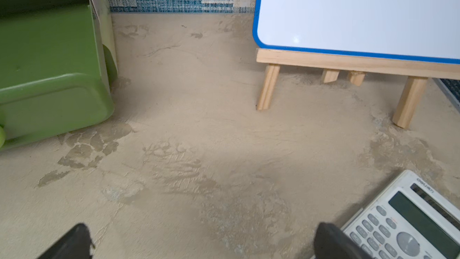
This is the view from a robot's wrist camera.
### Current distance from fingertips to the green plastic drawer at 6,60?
30.8 centimetres, roughly.

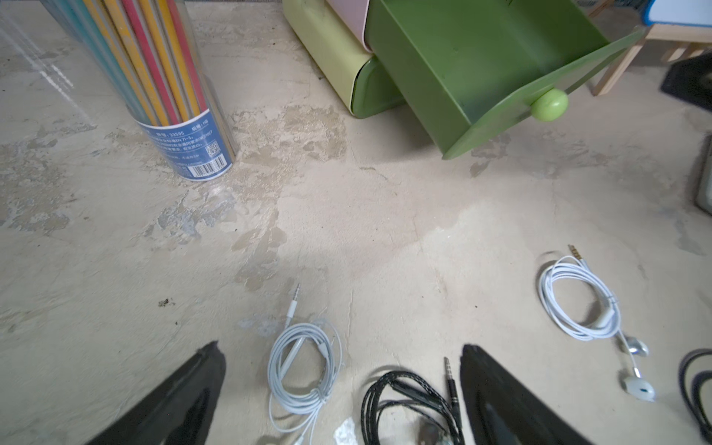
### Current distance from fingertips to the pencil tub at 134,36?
19.2 centimetres, roughly.

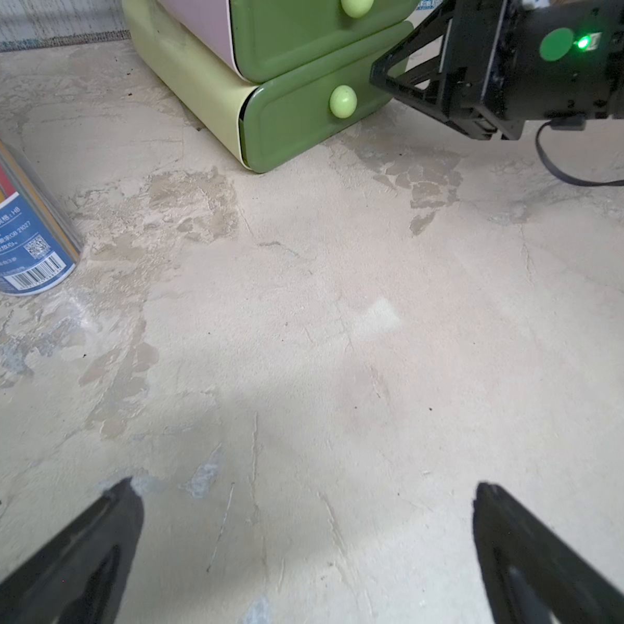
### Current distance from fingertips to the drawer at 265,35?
24.2 centimetres, roughly.

